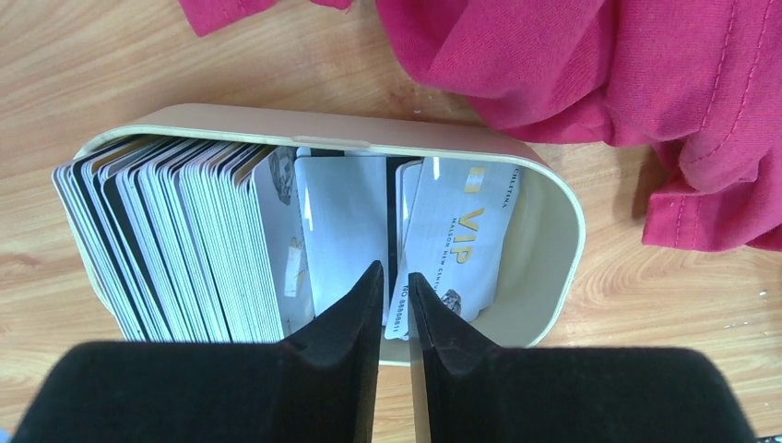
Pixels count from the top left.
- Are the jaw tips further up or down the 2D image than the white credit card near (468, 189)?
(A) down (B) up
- (A)
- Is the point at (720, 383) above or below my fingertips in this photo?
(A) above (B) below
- (B)
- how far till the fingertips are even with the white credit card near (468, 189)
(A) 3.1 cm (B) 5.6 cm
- (A)
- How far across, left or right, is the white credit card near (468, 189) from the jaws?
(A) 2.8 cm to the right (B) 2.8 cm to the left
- (A)
